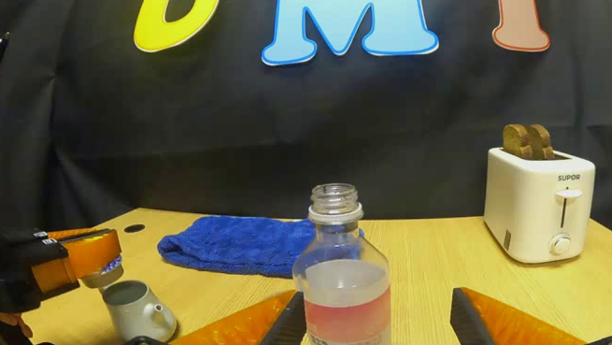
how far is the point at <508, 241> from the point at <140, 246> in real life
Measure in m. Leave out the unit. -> 0.690
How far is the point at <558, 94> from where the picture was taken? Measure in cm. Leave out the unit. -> 43.0
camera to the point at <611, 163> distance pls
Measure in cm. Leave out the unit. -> 39.2
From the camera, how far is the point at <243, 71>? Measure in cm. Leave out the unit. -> 61.8
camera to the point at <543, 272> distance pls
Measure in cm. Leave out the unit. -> 28.4
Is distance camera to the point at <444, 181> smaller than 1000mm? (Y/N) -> Y.
